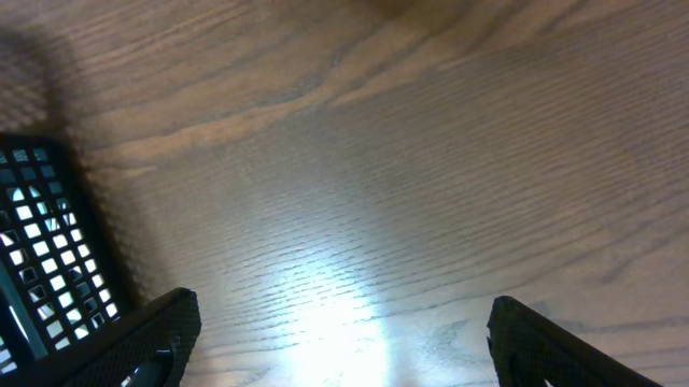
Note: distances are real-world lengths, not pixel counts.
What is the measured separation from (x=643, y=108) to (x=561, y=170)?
0.062 metres

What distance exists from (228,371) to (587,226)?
0.297 m

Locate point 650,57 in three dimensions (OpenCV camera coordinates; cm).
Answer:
(19.6, -8.5, 21.9)

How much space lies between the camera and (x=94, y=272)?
0.831 feet

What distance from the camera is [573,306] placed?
0.253m

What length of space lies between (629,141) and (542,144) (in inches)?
2.19

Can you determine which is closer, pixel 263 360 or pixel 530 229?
pixel 530 229

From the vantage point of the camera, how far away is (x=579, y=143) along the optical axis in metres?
0.232

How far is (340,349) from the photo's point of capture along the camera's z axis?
0.276 metres

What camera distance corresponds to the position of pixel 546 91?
228 mm

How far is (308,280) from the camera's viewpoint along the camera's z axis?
267 mm

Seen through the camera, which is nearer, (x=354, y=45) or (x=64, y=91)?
(x=354, y=45)

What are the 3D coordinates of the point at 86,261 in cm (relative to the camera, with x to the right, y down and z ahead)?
(-18.4, 5.1, 25.0)

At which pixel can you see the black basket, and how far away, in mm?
(38, 258), 214 mm

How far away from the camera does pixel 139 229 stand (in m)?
0.272

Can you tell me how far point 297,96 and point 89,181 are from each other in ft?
0.577

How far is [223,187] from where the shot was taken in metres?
0.260

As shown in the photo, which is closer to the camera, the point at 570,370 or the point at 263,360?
the point at 570,370
